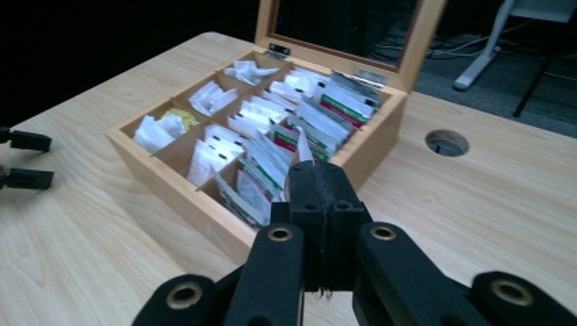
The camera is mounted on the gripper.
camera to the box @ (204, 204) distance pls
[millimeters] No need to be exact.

231 millimetres

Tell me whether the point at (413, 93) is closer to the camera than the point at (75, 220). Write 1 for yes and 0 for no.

0

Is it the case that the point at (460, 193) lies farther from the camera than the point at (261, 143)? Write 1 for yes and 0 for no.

1

